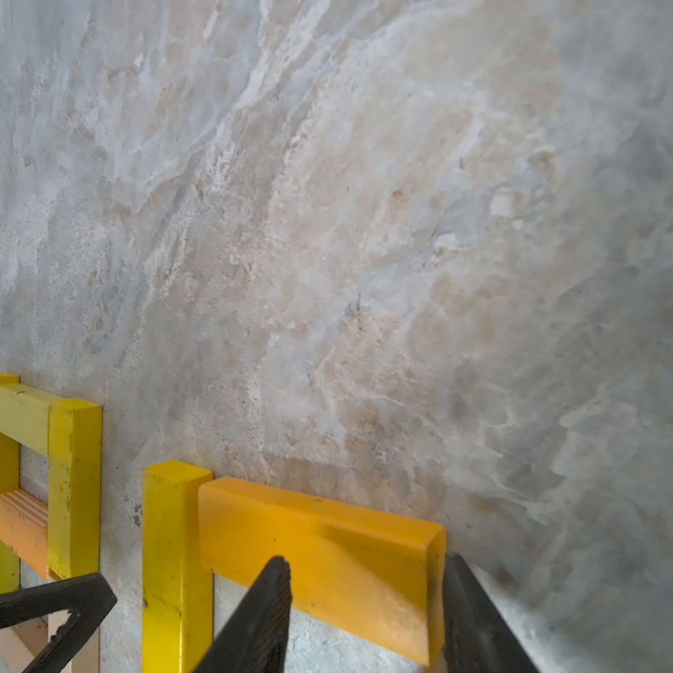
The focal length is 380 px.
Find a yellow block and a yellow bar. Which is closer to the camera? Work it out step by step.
Yellow block: at (75, 445), depth ≈ 20.2 cm
Yellow bar: at (176, 580), depth ≈ 15.1 cm
Comparison: 15.1 < 20.2
Closer to the camera: yellow bar
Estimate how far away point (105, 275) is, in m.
0.21
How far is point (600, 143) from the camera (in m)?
0.09
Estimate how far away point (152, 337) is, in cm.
18.8
